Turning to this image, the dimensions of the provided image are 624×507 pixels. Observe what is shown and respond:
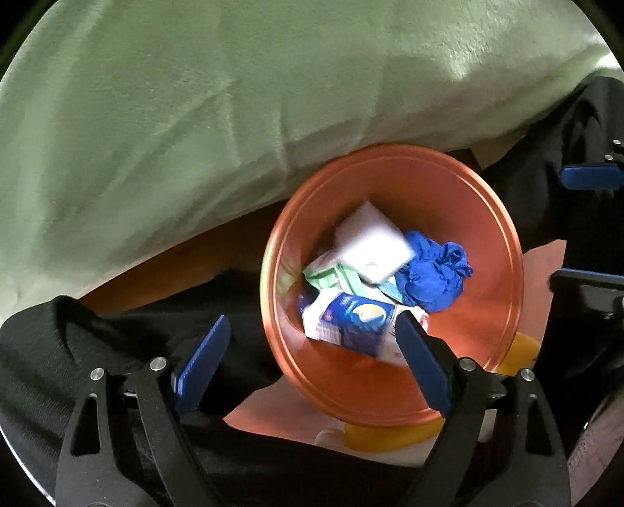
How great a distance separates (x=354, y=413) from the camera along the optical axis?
0.17m

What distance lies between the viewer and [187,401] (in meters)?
0.07

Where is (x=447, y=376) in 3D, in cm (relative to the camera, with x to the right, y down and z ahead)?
(4.8, 4.3, 6.8)

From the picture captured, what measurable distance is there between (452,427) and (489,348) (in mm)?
208

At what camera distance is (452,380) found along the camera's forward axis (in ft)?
0.22

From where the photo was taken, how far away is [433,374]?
0.252ft

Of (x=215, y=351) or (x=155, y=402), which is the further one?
(x=215, y=351)

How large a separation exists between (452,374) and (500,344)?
0.603 ft

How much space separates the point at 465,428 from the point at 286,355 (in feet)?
0.53

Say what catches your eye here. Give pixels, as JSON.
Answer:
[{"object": "orange sheet", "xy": [273, 410]}, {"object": "crumpled blue cloth", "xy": [432, 276]}, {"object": "yellow container", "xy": [390, 437]}, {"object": "blue-and-white packet", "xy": [350, 324]}, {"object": "pale green bed cover", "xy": [194, 117]}, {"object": "green wrapper", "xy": [335, 273]}]

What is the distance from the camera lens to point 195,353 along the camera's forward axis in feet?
0.26

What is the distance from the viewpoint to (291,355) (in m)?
0.19

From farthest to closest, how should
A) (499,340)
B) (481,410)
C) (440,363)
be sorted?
1. (499,340)
2. (440,363)
3. (481,410)

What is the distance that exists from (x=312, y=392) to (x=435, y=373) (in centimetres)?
13.6

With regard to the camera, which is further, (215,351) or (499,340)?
(499,340)

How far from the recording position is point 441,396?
0.07 meters

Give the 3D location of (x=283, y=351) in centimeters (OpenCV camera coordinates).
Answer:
(-2.6, 8.1, 18.9)

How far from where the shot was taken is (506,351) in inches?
6.56
